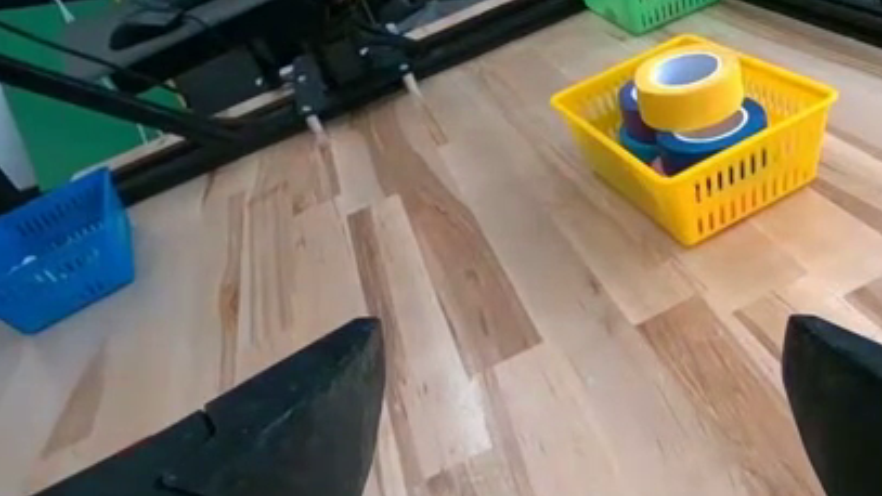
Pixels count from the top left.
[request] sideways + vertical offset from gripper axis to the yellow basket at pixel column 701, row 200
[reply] Right 8.1 cm and down 6.3 cm.
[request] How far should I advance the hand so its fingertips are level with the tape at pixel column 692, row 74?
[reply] 32.0 cm.
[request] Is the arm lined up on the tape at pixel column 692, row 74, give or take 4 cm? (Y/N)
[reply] N.
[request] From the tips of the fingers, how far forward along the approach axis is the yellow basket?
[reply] 25.7 cm.
